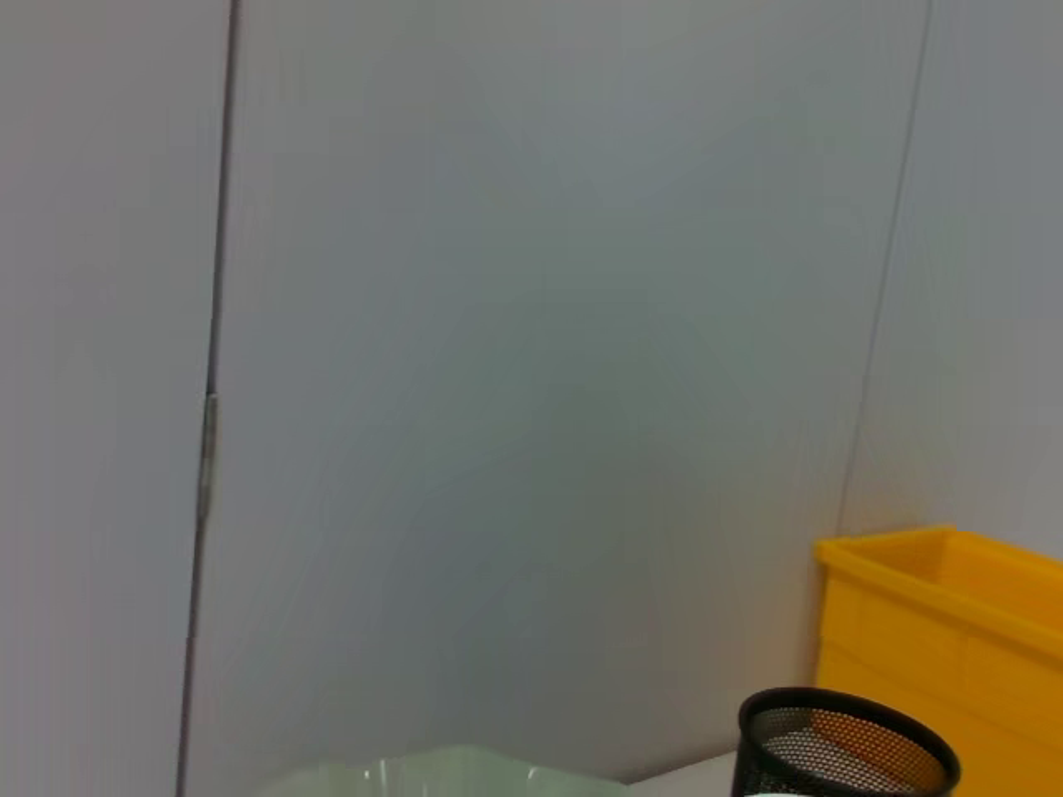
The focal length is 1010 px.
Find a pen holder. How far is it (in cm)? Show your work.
Location: (846, 749)
Endpoints: (739, 741), (944, 741)
Apparent size = 944 − 739 = 205 px
Physical size ≈ 8.4 cm
Depth = focal length × physical size ÷ apparent size = 1010 × 8.4 ÷ 205 = 41.4 cm
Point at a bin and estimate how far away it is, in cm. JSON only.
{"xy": [947, 631], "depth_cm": 54.1}
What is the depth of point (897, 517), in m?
0.658
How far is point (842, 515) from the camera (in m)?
0.619
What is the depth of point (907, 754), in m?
0.412
